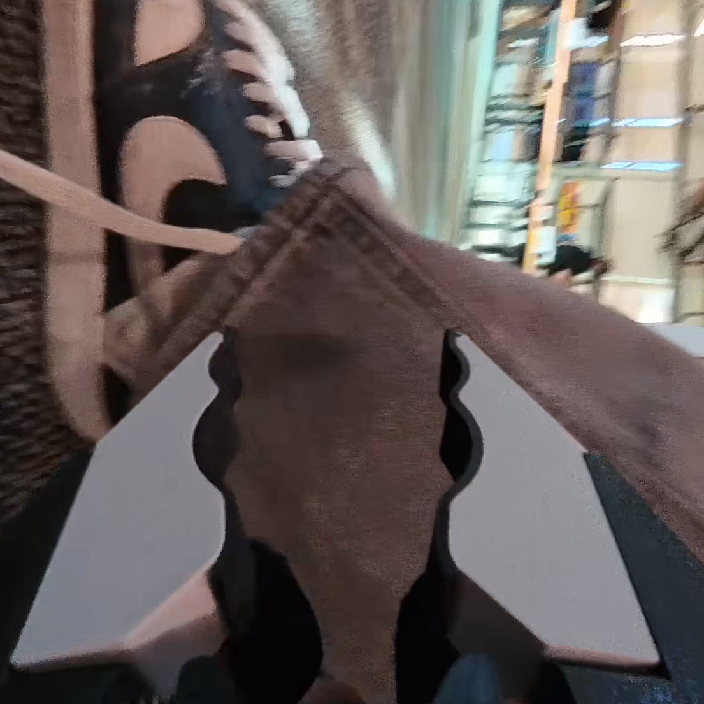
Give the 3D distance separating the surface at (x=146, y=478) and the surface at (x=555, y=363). Between the surface at (x=146, y=478) and the surface at (x=555, y=363), the distance is 14 cm.
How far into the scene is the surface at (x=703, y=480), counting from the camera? The estimated depth of the surface at (x=703, y=480) from the camera is 16 cm.
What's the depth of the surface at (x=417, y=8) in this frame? In camera coordinates, the surface at (x=417, y=8) has a depth of 110 cm.
